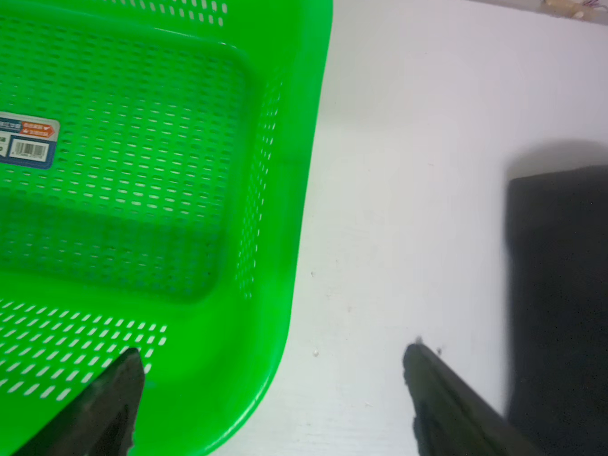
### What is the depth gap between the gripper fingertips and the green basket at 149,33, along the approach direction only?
19.5 centimetres

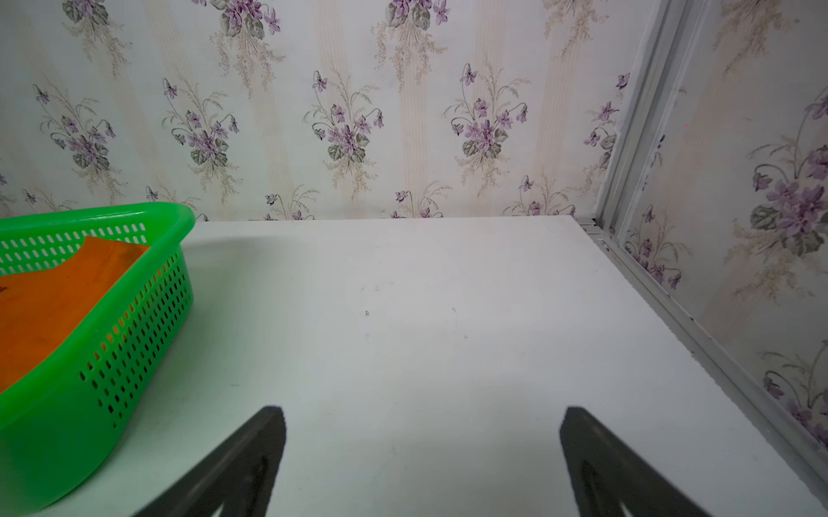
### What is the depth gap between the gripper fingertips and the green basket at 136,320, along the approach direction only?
11.3 centimetres

